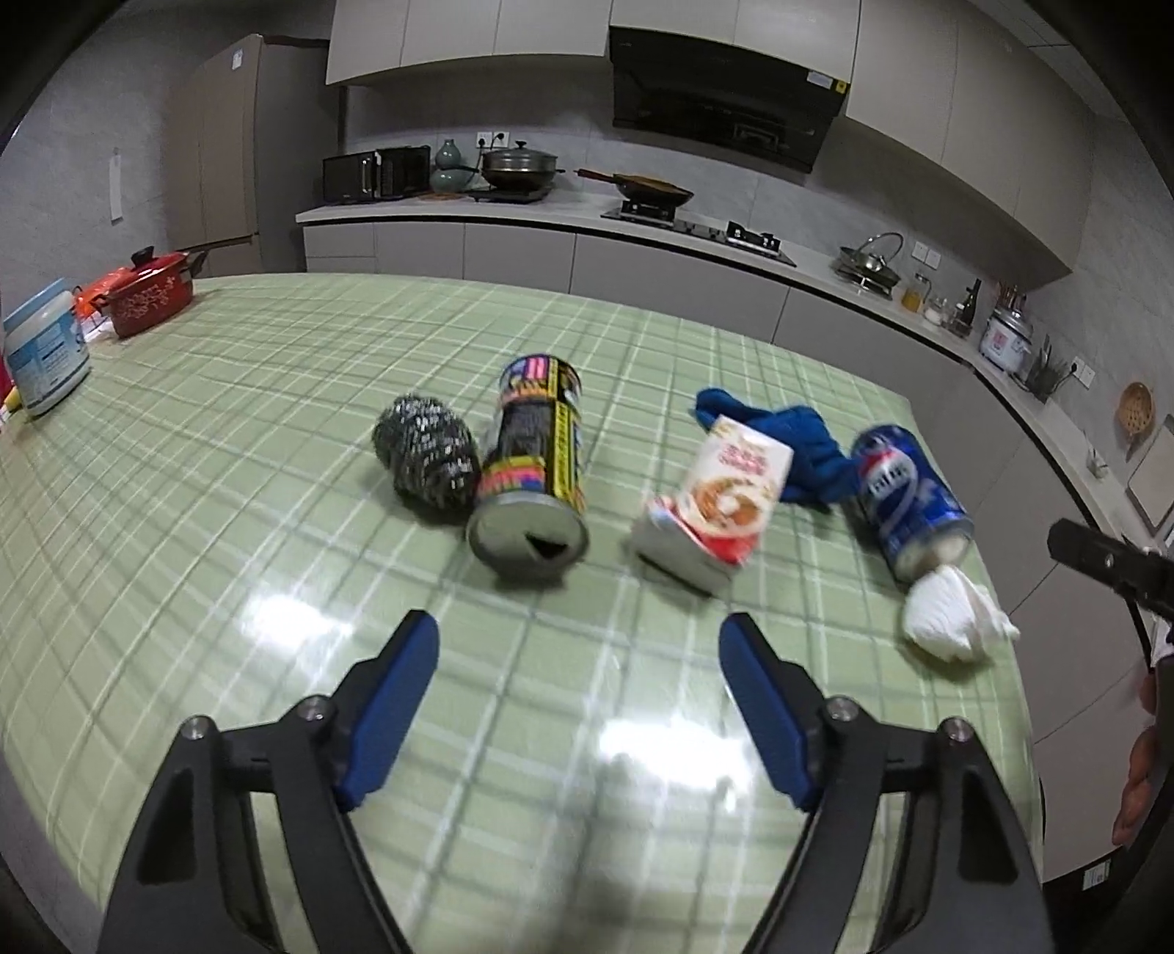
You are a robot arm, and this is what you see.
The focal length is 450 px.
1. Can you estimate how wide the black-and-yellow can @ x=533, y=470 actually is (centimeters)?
4.3 cm
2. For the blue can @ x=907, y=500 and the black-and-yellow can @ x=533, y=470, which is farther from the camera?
the blue can
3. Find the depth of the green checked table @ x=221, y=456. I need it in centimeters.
23.7 cm
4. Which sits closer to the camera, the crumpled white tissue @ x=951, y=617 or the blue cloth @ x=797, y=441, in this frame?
the crumpled white tissue
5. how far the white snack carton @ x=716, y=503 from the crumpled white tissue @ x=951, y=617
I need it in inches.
6.0 in
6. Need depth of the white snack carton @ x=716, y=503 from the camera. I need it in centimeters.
21.7 cm
